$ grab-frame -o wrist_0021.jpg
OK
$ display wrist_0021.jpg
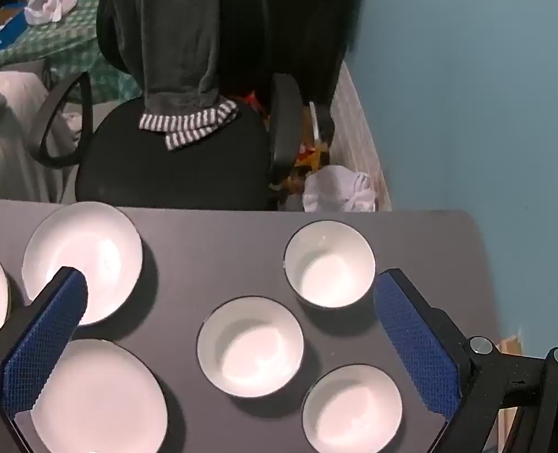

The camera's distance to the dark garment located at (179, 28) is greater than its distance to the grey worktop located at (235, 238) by 23.5 cm.
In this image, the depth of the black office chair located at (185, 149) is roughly 77.5 cm.
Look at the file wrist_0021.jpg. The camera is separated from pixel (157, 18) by 65.5 cm.
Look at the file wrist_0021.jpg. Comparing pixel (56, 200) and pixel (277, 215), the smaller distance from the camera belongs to pixel (277, 215).
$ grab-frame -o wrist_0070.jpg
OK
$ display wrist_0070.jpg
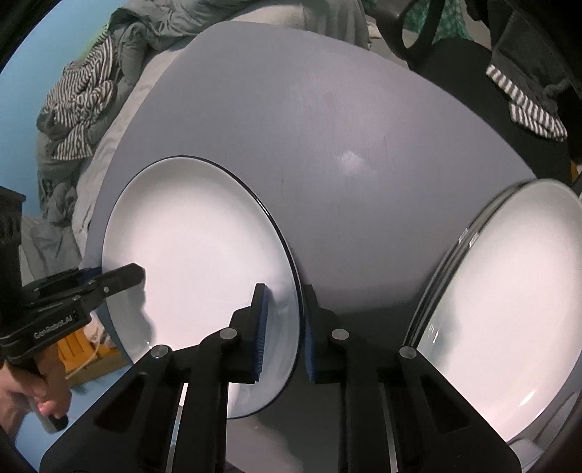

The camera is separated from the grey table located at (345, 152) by 11.8 cm.
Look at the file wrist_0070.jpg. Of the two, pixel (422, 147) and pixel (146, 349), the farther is pixel (146, 349).
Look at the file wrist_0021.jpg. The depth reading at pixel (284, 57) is 104.4 cm.
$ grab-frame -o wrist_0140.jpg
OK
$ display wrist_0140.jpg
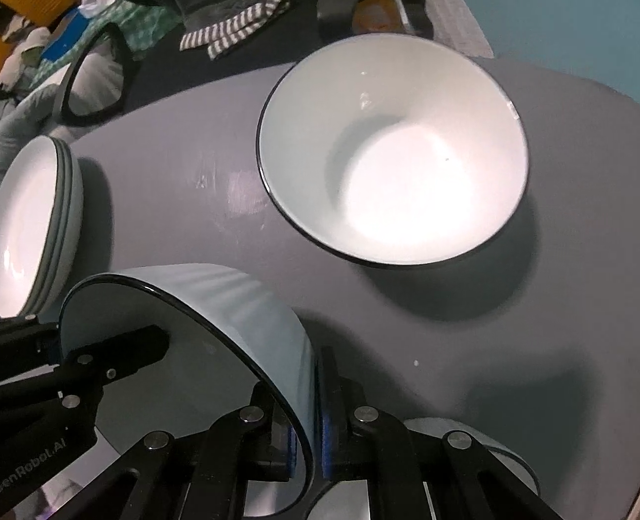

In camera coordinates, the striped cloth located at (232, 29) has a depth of 45.7 cm.
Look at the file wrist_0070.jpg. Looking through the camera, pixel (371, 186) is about 11.4 cm away.
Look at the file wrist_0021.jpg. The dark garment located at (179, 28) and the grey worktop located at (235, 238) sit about 56.3 cm from each other.
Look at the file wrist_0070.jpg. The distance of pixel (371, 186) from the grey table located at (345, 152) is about 2.4 cm.
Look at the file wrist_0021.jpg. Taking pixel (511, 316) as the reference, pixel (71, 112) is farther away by 96.0 cm.
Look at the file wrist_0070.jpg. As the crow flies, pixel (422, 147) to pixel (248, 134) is 11.0 cm.
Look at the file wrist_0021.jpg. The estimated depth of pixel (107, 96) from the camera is 139.8 cm.
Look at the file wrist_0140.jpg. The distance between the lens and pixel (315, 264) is 16.7 cm.
